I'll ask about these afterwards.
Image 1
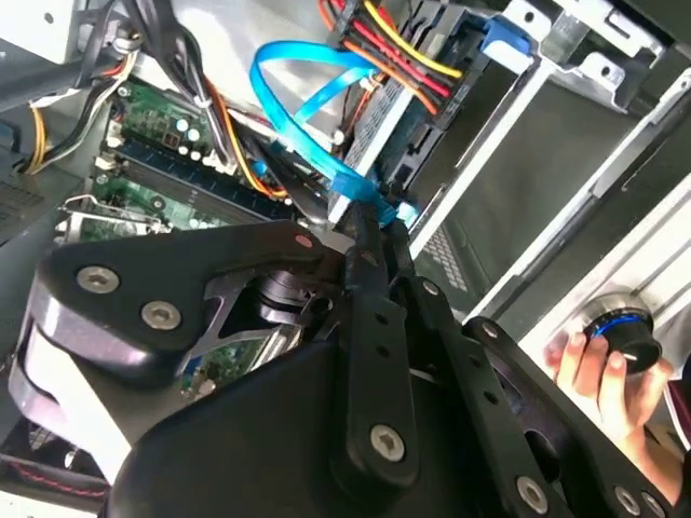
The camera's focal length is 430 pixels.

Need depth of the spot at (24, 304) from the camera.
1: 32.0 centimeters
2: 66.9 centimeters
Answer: 1
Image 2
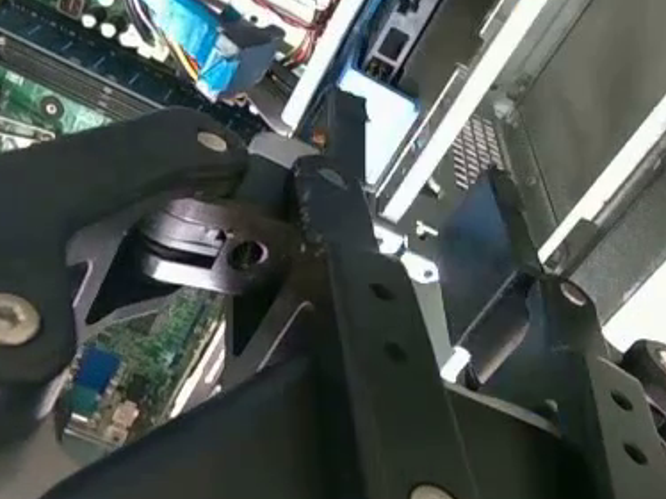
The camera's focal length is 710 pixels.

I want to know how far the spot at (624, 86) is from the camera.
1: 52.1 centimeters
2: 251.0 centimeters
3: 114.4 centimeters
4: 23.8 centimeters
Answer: 4
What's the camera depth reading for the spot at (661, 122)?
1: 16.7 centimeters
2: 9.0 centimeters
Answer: 1
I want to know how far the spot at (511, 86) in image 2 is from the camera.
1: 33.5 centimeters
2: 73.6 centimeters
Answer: 1
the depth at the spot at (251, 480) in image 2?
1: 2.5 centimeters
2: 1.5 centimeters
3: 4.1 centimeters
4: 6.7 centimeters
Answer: 4
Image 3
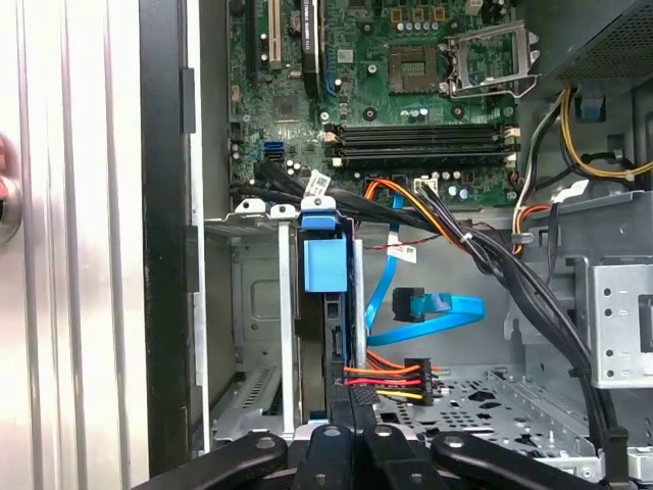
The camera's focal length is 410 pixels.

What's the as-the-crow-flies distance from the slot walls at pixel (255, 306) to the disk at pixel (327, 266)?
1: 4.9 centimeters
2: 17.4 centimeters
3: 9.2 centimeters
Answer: 2
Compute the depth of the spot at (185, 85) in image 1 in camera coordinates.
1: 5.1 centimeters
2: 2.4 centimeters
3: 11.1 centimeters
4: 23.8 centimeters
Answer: 4
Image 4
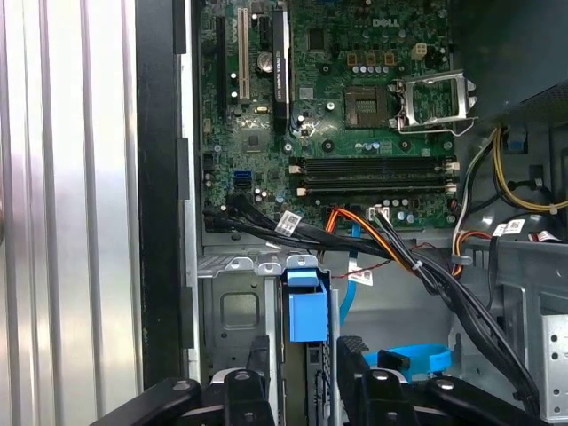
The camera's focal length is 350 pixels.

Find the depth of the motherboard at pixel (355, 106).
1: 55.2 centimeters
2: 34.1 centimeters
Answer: 2
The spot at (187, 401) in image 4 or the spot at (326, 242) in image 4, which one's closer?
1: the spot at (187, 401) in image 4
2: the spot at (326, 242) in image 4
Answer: 1
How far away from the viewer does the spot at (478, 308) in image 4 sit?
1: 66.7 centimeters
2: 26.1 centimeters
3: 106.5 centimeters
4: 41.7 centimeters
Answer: 2
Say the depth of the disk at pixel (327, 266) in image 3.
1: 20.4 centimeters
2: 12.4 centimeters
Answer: 1
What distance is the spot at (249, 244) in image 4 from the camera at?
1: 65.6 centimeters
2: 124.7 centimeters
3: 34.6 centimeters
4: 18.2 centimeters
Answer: 3
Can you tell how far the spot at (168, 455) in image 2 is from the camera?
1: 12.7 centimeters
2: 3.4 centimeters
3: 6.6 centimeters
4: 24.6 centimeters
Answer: 3
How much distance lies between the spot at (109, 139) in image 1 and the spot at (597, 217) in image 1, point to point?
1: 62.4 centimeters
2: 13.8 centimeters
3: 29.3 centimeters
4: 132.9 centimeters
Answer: 3
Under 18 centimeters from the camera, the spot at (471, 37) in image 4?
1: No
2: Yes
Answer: 1
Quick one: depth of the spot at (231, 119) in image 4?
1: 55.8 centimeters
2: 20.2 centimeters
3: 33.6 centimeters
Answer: 3
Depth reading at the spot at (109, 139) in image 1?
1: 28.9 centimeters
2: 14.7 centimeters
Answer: 1
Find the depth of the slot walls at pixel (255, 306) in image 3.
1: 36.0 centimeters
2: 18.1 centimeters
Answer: 1
